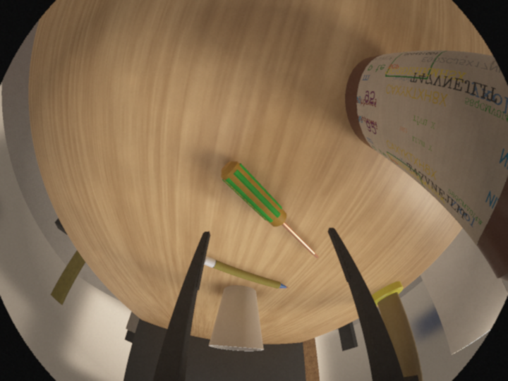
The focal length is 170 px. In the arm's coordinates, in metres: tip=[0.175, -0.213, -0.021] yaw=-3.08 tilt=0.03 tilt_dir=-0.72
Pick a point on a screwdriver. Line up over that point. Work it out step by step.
Screwdriver: at (257, 197)
Going straight down, the gripper lands at: (269, 217)
Gap right in the image ~ -0.008 m
Gap up in the image ~ 0.017 m
Image right, in the arm's axes = (cos(yaw), sin(yaw)) = (cos(-3.08), sin(-3.08)) = (-0.998, -0.062)
Image up, in the arm's axes = (-sin(yaw), cos(yaw)) = (0.062, -0.998)
Move = gap right * image right + gap up * image up = -0.008 * (-0.998, -0.062) + 0.017 * (0.062, -0.998) = (0.009, -0.016) m
Goal = tip + move = (0.175, -0.213) + (0.009, -0.016) = (0.184, -0.229) m
Length of the move = sqrt(0.009**2 + (-0.016)**2) = 0.018 m
Already lined up (within 0.02 m)? 0.018 < 0.02, so yes
